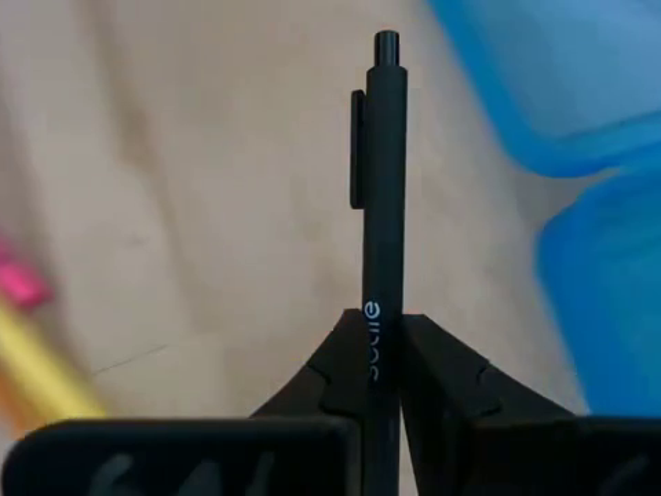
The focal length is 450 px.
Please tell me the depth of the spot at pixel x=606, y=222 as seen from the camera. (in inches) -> 7.7
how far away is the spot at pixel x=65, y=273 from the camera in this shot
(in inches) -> 6.8
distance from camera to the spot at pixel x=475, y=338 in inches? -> 7.1
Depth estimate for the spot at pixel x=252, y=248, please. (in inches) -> 7.1
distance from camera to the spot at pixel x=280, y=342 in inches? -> 6.9
